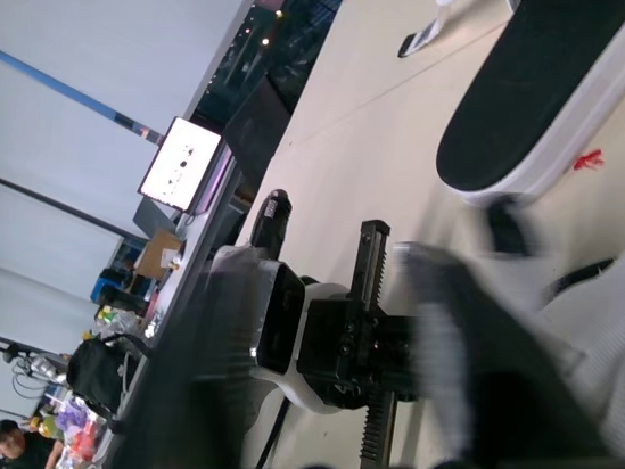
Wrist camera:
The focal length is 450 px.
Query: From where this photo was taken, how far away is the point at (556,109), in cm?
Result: about 20.4 centimeters
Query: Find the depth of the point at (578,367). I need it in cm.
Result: about 15.9 centimeters
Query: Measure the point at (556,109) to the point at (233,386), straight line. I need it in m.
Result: about 0.200 meters
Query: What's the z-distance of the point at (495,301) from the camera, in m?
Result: about 0.077 meters
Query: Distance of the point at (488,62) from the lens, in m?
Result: about 0.264 meters
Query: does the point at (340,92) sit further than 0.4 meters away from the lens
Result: yes
